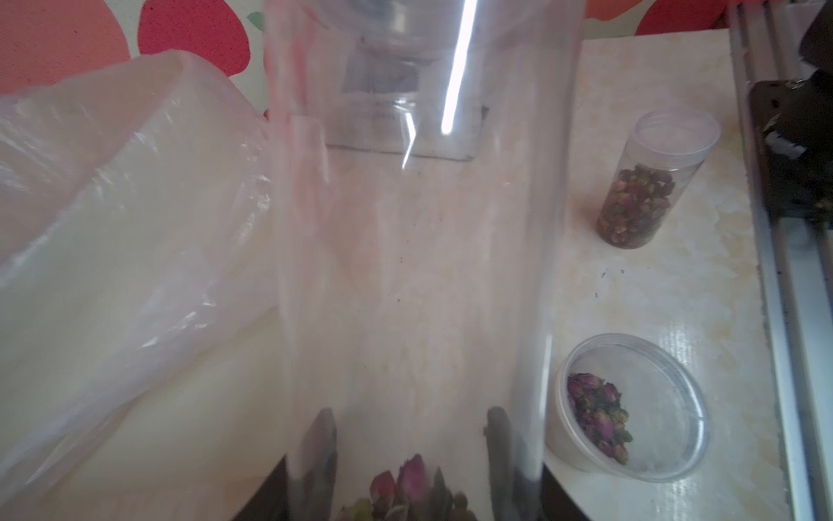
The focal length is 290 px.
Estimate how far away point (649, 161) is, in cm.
23.7
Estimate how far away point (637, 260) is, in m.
0.303
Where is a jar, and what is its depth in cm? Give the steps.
Location: (672, 138)
Edge pixels: (621, 154), (681, 193)
Span in pixels = sqrt((681 - 621)**2 + (193 - 154)**2) = 72 px
Actual span ~ 5.9 cm
Depth = focal length * actual span / span in pixels = 290 * 5.9 / 72 = 23.8 cm
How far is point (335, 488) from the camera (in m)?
0.237
